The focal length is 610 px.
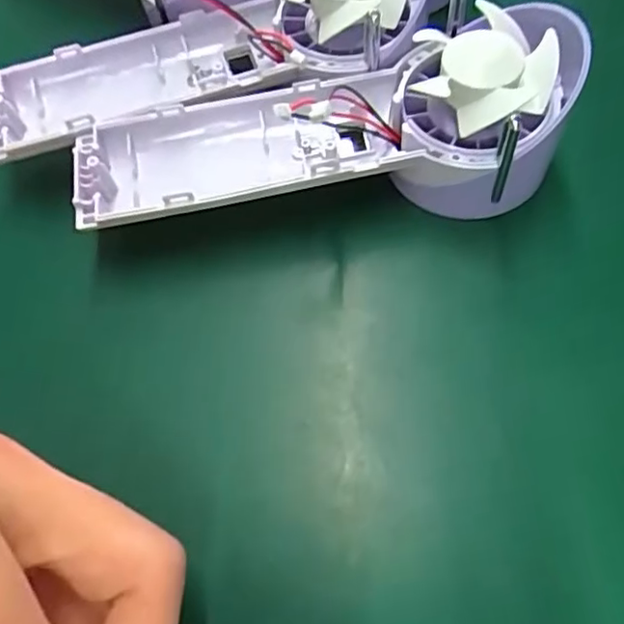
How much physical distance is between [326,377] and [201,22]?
0.579 feet

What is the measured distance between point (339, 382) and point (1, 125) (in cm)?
19.3

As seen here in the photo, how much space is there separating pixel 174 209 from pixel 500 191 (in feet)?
0.373

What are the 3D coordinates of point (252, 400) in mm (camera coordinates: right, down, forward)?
(-32, 47, 329)

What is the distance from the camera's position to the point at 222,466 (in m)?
0.353

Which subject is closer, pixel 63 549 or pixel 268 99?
pixel 63 549

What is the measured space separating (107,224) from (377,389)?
0.575ft

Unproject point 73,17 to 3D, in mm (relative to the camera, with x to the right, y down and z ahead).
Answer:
(-116, -143, 300)

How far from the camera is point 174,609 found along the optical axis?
0.479 feet

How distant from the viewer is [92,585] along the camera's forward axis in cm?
14.4

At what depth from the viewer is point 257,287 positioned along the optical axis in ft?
0.880

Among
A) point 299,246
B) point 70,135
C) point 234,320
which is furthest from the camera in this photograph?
point 234,320

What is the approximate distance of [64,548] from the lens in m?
0.143

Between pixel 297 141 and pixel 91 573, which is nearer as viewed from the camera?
pixel 91 573

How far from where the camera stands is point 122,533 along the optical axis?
0.484 feet

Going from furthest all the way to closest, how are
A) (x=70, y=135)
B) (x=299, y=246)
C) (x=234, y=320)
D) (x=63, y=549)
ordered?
1. (x=234, y=320)
2. (x=299, y=246)
3. (x=70, y=135)
4. (x=63, y=549)

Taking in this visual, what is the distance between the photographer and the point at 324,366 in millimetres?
316

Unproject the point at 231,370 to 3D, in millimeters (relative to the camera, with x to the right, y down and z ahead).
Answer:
(-41, 30, 317)

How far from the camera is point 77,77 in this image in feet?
0.795

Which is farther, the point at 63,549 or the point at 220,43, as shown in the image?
the point at 220,43

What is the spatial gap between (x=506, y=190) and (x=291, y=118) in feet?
0.269

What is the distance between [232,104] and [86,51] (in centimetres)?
6.4

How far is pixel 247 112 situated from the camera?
0.225 metres
